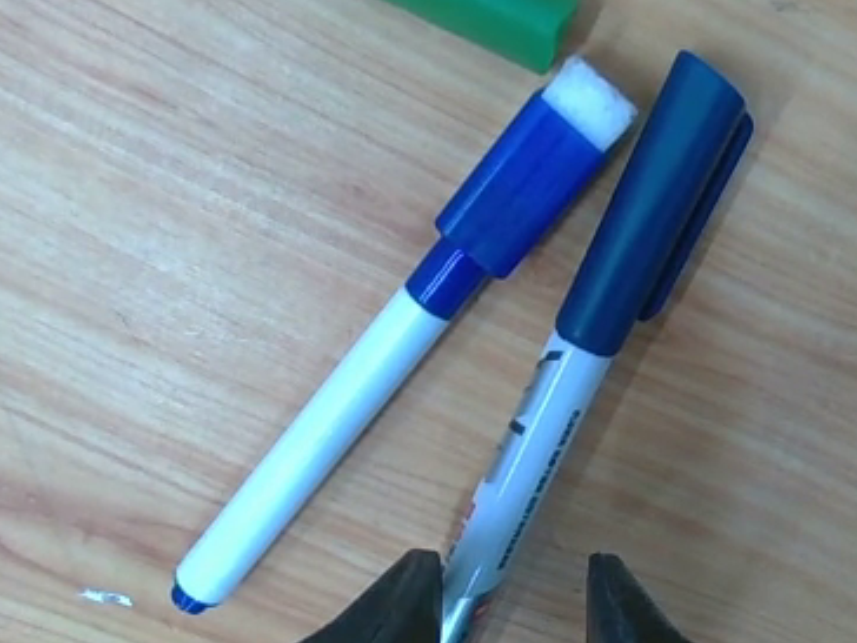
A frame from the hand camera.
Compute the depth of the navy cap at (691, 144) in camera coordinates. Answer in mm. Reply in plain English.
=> Roughly 122 mm.
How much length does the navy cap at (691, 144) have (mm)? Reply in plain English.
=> Estimated 40 mm.
